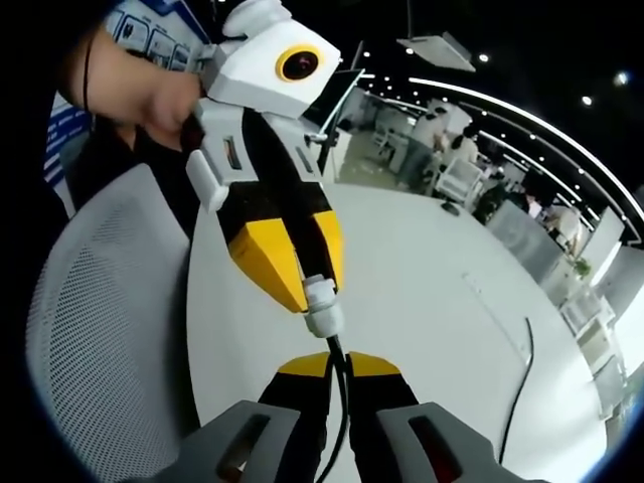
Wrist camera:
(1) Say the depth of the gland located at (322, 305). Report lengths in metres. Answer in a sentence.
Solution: The gland located at (322, 305) sits about 0.103 m away.
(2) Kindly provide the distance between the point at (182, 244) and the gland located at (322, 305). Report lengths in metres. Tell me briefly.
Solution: Around 0.323 m.
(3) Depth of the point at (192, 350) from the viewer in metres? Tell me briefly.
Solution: 0.189 m, roughly.
